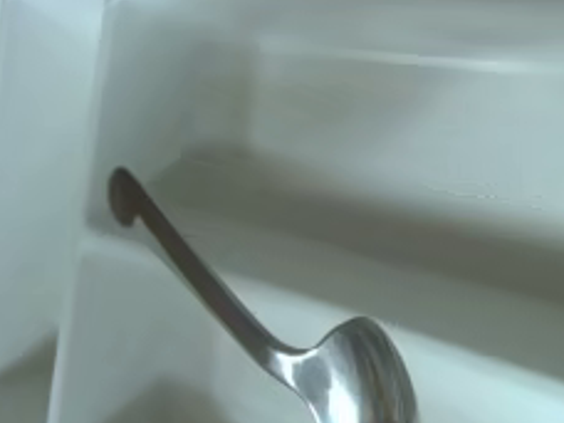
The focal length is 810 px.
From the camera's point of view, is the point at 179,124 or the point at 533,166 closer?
the point at 533,166

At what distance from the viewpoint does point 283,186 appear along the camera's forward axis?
332 millimetres

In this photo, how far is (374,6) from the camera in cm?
25.5

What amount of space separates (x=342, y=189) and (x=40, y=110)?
0.575 ft

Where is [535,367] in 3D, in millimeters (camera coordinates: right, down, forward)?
(68, 42, 207)

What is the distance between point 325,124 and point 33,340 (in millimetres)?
203

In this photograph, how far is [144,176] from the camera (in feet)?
1.170

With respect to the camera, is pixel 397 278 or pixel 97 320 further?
pixel 97 320

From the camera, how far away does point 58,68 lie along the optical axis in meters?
0.410

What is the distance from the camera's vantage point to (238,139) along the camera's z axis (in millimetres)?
351

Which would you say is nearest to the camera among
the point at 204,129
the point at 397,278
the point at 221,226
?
the point at 397,278

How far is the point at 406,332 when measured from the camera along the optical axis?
232mm

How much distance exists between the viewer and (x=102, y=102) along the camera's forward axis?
1.126ft

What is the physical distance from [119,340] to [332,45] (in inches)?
6.11

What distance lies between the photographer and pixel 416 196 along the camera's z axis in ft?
0.941

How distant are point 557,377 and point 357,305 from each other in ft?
0.236

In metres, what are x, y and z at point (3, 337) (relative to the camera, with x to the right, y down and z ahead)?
(-0.134, 0.062, 0.421)

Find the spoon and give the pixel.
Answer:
(248,320)
